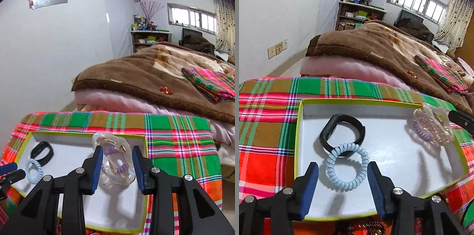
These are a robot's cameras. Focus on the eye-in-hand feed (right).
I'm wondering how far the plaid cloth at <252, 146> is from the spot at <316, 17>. 163.7 cm
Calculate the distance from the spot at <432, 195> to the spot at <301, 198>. 15.2 cm
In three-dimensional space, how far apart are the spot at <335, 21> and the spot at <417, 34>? 130.6 cm
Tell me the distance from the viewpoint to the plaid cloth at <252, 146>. 14.1 cm
